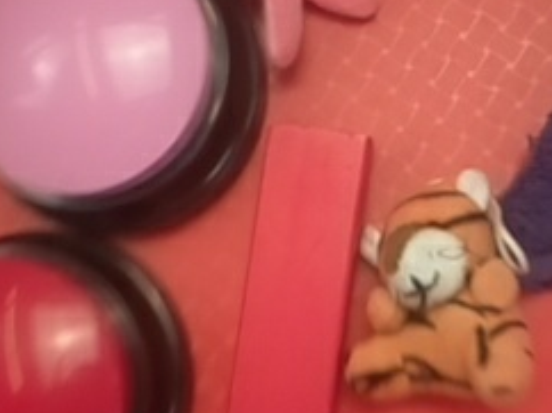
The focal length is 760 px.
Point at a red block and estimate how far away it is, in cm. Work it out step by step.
Position in the image: (297, 293)
Edges: (244, 290), (350, 306)
Apparent size = sqrt((350 - 244)**2 + (306 - 290)**2) = 107 px
True size ~ 2.9 cm
Distance = focal length * true size / apparent size = 760 * 2.9 / 107 = 20.6 cm
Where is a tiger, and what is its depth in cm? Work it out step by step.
Position in the image: (439, 327)
Edges: (439, 396), (446, 186)
Apparent size = sqrt((446 - 439)**2 + (396 - 186)**2) = 210 px
True size ~ 5.4 cm
Distance = focal length * true size / apparent size = 760 * 5.4 / 210 = 19.5 cm
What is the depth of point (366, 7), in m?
0.215
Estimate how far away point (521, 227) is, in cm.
20.4
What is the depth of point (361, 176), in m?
0.206
